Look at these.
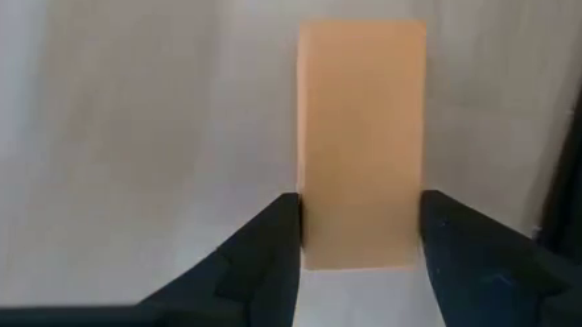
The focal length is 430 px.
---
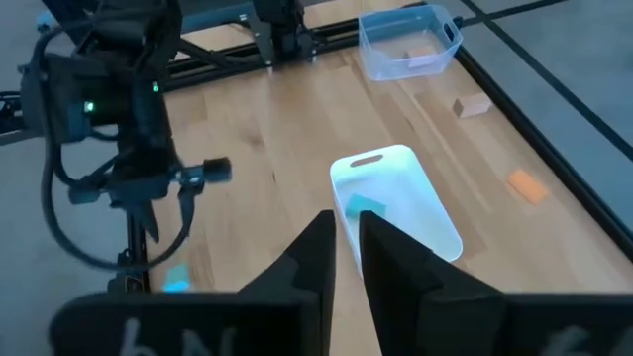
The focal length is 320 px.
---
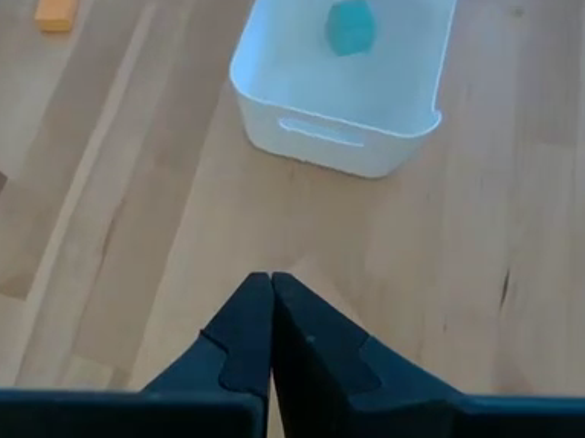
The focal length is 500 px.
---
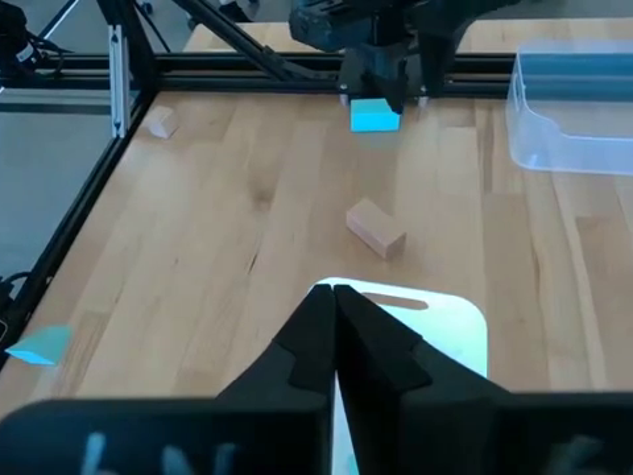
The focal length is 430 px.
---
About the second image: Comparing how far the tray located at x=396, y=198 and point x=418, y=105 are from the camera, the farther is point x=418, y=105.
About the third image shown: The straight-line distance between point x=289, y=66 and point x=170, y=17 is 12.4 cm.
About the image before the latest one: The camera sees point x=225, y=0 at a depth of 45.4 cm.
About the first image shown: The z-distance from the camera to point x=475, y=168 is 11.4 cm.
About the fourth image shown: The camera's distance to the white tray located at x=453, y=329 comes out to 36.2 cm.
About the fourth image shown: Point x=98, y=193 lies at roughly 56.2 cm from the camera.
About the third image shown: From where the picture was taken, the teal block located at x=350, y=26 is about 41.0 cm away.
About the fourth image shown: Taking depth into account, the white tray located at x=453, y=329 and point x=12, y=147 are 215.5 cm apart.
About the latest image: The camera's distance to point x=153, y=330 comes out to 43.8 cm.
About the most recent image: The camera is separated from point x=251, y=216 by 51.1 cm.
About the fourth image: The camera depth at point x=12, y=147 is 183.8 cm.
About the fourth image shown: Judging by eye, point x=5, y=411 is 40.3 cm from the camera.
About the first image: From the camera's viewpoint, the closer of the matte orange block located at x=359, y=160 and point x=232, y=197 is the matte orange block located at x=359, y=160.
